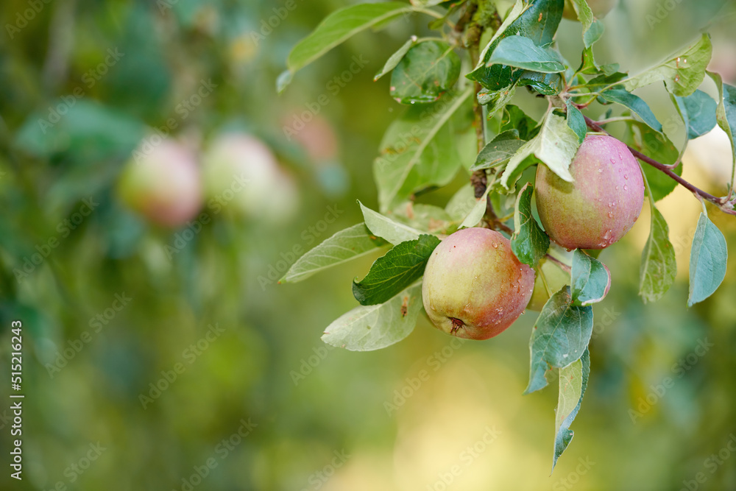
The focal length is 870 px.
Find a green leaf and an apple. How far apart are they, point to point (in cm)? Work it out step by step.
Green leaf: at (570, 401), depth: about 47.1 cm
Apple: at (591, 195), depth: about 46.8 cm
Gap in the image plane: about 11.2 cm
Depth gap = 47.1 - 46.8 = 0.3 cm
Straight-line distance = sqrt(gap in the image plane^2 + depth gap^2) = sqrt(11.2^2 + 0.3^2) = 11.2 cm
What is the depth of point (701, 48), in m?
0.48
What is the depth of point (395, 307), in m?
0.54
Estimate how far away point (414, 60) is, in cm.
57.9
